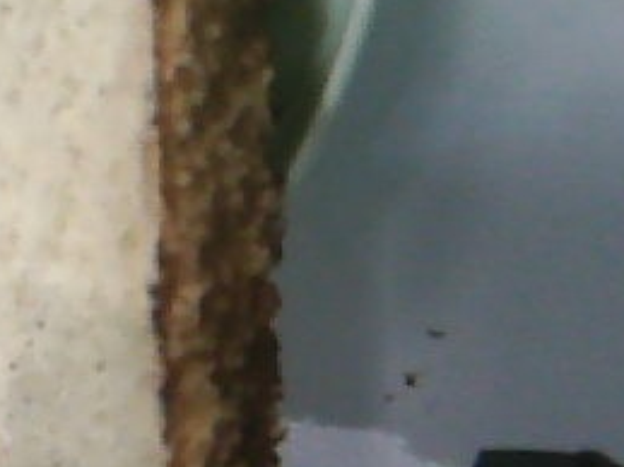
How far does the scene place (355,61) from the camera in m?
0.132

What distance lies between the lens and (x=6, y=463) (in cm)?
13.3

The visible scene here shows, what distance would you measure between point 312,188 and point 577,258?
0.032 m

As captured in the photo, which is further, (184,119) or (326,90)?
(326,90)

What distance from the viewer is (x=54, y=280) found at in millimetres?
123

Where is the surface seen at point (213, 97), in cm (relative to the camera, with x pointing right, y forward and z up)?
(-0.9, 11.2, 1.3)

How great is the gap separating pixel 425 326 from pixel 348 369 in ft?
0.044

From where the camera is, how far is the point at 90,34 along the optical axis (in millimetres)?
114

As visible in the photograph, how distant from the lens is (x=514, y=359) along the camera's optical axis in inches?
5.34

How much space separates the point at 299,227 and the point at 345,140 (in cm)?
1.4

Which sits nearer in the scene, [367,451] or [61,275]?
[61,275]

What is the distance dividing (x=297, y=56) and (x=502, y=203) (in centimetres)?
2.7

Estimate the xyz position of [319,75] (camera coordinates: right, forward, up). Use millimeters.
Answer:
(1, 131, 17)

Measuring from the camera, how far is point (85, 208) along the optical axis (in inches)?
4.66

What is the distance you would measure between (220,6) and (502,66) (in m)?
0.031

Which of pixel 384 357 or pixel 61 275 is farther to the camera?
pixel 384 357

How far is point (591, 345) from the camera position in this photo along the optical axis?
13.0 centimetres

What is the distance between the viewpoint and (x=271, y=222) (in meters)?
0.122

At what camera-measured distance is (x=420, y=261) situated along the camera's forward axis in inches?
5.41

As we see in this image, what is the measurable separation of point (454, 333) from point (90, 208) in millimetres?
46

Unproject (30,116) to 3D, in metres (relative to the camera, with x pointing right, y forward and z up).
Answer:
(-0.029, 0.122, 0.012)
